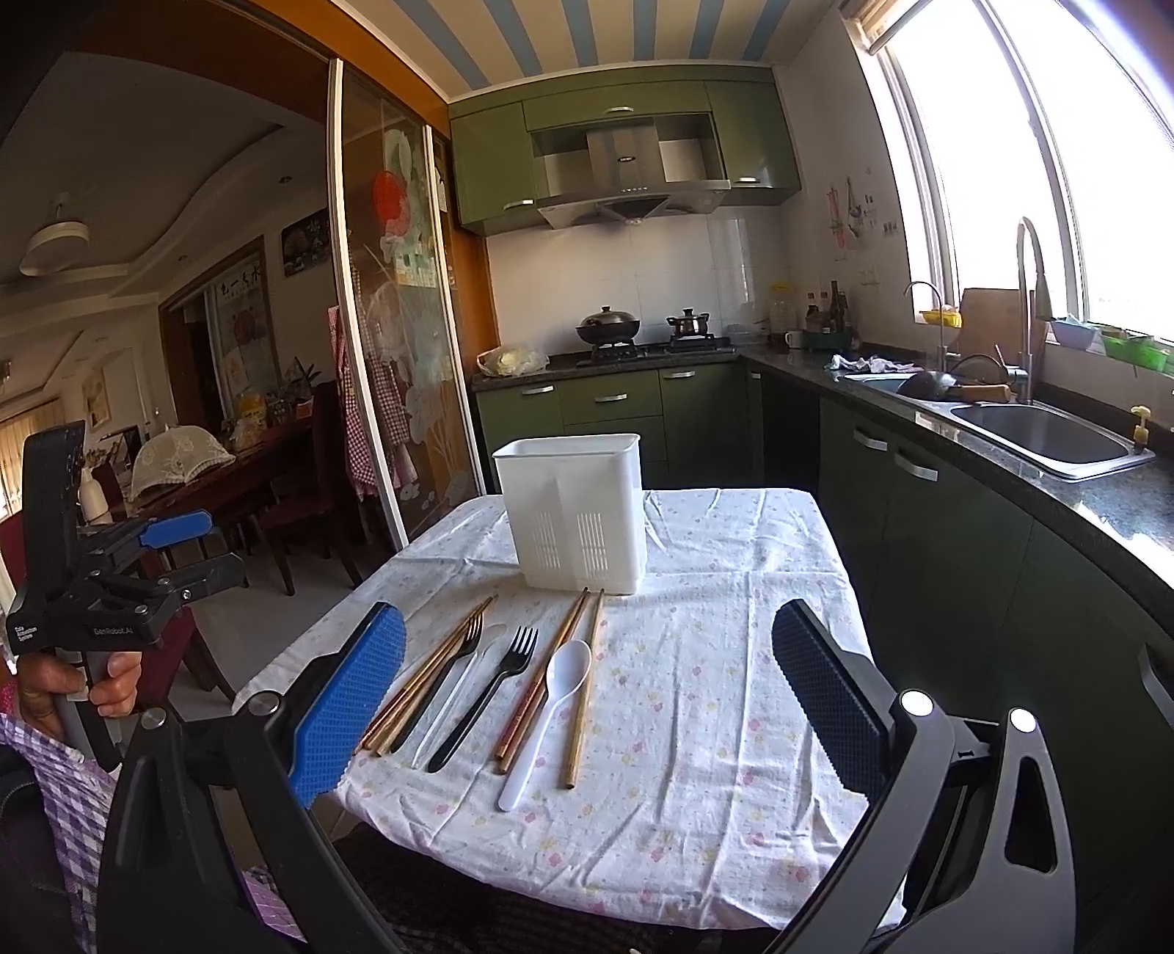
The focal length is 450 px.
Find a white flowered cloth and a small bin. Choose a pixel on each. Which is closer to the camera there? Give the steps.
White flowered cloth: pixel (706, 809), depth ≈ 21.9 cm
Small bin: pixel (572, 494), depth ≈ 43.9 cm
Comparison: 21.9 < 43.9
Closer to the camera: white flowered cloth
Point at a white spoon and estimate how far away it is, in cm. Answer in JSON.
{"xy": [569, 667], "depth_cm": 36.5}
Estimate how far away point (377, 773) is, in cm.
26.6
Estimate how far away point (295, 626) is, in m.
1.694
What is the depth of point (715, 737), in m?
0.275
